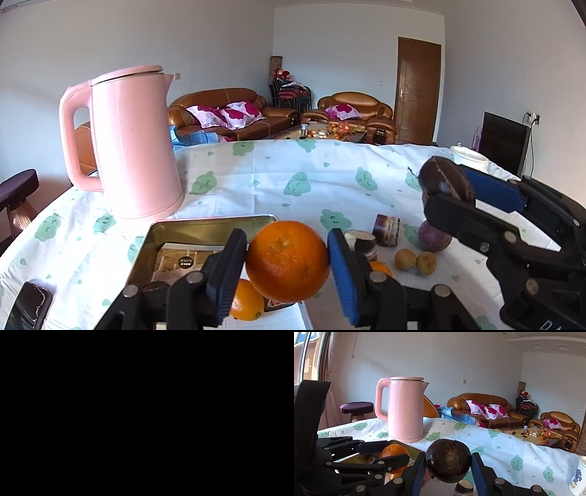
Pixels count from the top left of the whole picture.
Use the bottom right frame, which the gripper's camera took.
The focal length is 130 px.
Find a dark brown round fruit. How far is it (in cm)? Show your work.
Location: (448, 460)
Opposite edges: (425, 457), (470, 464)
Apparent span = √((470 − 425)² + (464 − 457)²) = 46 px
True span ≈ 4.0 cm
Distance = focal length × true span ÷ apparent span = 130 × 4.0 ÷ 46 = 11.3 cm
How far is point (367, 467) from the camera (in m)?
0.107
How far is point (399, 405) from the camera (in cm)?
41.5
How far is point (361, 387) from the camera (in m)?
1.964
